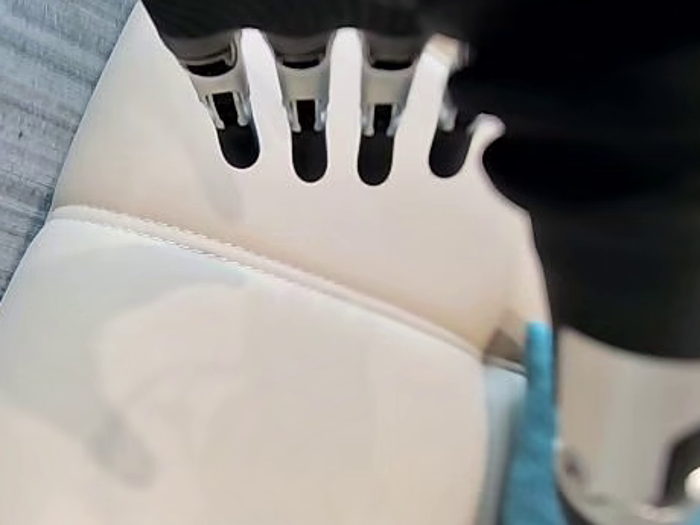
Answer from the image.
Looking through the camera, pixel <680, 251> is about 5.2 centimeters away.
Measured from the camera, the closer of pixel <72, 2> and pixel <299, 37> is pixel <299, 37>.
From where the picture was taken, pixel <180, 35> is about 9.4 centimeters away.
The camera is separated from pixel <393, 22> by 8.2 centimeters.
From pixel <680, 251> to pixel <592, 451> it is 3.8 centimeters.
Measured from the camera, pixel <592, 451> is 7.3 centimeters away.
